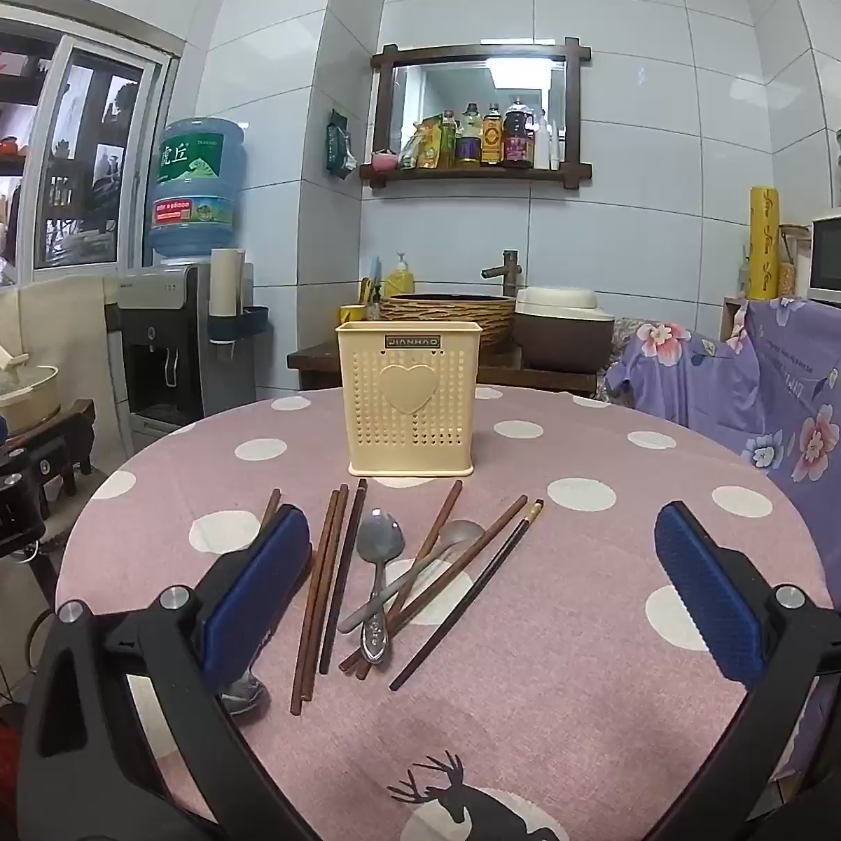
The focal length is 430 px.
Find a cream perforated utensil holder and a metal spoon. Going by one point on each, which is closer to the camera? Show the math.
Cream perforated utensil holder: at (408, 377), depth: about 41.6 cm
Metal spoon: at (454, 532), depth: about 33.2 cm
Comparison: 33.2 < 41.6
Answer: metal spoon
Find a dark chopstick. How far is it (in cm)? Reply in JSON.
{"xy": [536, 507], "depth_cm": 38.3}
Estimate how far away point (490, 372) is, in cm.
99.8
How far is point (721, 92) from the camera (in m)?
1.105
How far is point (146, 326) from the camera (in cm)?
87.9
